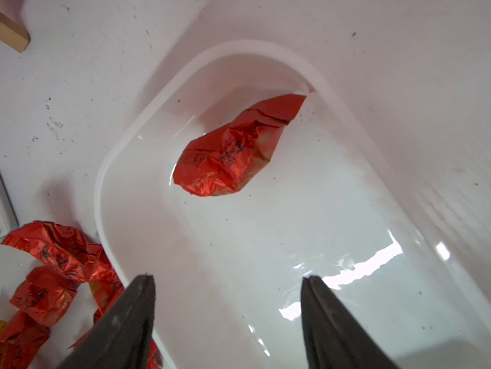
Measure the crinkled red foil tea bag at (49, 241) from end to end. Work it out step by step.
Actual span ≈ 8.1 cm
Edges: (22, 227), (94, 264)
Apparent span = √((94 - 22)² + (264 - 227)²) = 81 px
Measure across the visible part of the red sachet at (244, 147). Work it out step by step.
Actual span ≈ 3.1 cm
Edges: (230, 123), (258, 171)
Apparent span = √((258 - 230)² + (171 - 123)²) = 56 px
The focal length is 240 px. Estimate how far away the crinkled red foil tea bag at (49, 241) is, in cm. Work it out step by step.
Depth = focal length × actual span / apparent span = 240 × 8.1 / 81 = 24.0 cm
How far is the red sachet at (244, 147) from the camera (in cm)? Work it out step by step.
Depth = focal length × actual span / apparent span = 240 × 3.1 / 56 = 13.3 cm
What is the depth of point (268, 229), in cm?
18.7
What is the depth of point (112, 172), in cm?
18.2
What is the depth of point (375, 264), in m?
0.164
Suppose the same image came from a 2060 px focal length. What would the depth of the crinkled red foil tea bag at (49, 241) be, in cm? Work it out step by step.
Depth = focal length × actual span / apparent span = 2060 × 8.1 / 81 = 206.0 cm
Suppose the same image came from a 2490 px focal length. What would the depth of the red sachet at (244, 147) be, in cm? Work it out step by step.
Depth = focal length × actual span / apparent span = 2490 × 3.1 / 56 = 137.8 cm
